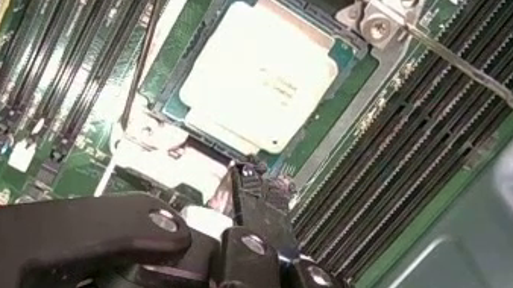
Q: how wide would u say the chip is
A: 43 millimetres
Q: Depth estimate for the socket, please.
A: 193 millimetres
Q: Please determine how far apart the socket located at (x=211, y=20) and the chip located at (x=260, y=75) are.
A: 23 millimetres
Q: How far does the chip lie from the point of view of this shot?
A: 198 millimetres
